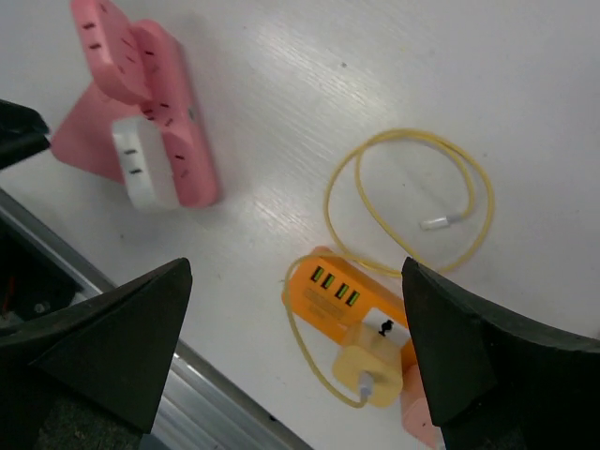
Input: The orange power strip at (349,298) sideways from the fingers: how far?
(A) right by 0.036 m (B) left by 0.036 m
Output: (A) right by 0.036 m
Input: Estimate depth: the pale pink block at (419,427).
(A) 0.135 m (B) 0.080 m (C) 0.379 m (D) 0.226 m
Output: (D) 0.226 m
Input: Work out how far left or right the yellow plug at (370,369) is from the claw.
(A) right by 0.045 m (B) left by 0.045 m
Output: (A) right by 0.045 m
Input: Left/right offset of the pale pink block at (419,427) with respect to the end effector?
(A) left by 0.075 m (B) right by 0.075 m
Output: (B) right by 0.075 m
